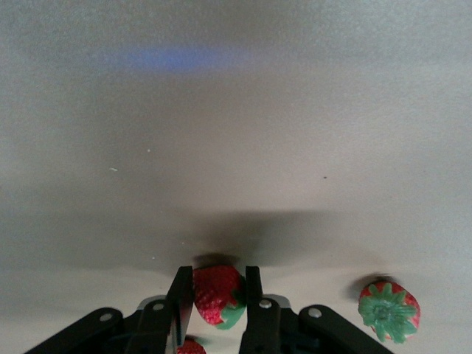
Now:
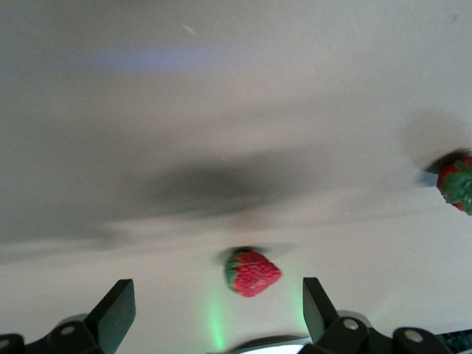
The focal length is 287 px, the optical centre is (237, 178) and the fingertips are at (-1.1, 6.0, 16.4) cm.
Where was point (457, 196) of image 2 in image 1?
[369, 320]
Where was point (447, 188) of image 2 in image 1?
[361, 310]
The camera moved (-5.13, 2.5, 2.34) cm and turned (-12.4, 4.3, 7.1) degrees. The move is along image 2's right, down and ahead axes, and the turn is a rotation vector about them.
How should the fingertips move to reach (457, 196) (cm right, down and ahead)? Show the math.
Same point in image 1: (369, 320)
Lens distortion: small
Without the rotation = (369, 320) rotated by (12.4, -4.3, -7.1) degrees = (347, 232)
Disparity in x = 347 - 457 = -110 px
Pixels from centre = 347 - 237 = 110 px
Depth = (focal length * move right - pixels from centre * move ahead) / disparity = (287 * (-5.13) - 110 * 2.34) / (-110) = (-1472.31 - 257.4) / (-110) = -1729.71 / (-110) = 15.7 cm
Right of the camera ≈ 12.2 cm
Down from the camera ≈ 1.0 cm
From the fingertips = (right, down, depth) - fingertips = (12.2, 1.0, 15.7) - (-1.1, 6.0, 16.4) = (13.3, -5.0, -0.7) cm
Is that point where the fingertips would close? no
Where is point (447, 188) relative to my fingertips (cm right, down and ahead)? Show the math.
Same point in image 1: (361, 310)
Lens distortion: small
Without the rotation = (361, 310) rotated by (12.4, -4.3, -7.1) degrees = (339, 225)
Disparity in x = 339 - 447 = -108 px
Pixels from centre = 339 - 237 = 102 px
Depth = (focal length * move right - pixels from centre * move ahead) / disparity = (287 * (-5.13) - 102 * 2.34) / (-108) = (-1472.31 - 238.68) / (-108) = -1710.99 / (-108) = 15.8 cm
Right of the camera = (x - centre x) * depth / focal length = (447 - 237) * 15.8 / 287 = 11.6 cm
Down from the camera = (y - centre y) * depth / focal length = (188 - 178) * 15.8 / 287 = 0.6 cm
From the fingertips = (right, down, depth) - fingertips = (11.6, 0.6, 15.8) - (-1.1, 6.0, 16.4) = (12.7, -5.4, -0.6) cm
Is that point where the fingertips would close? no
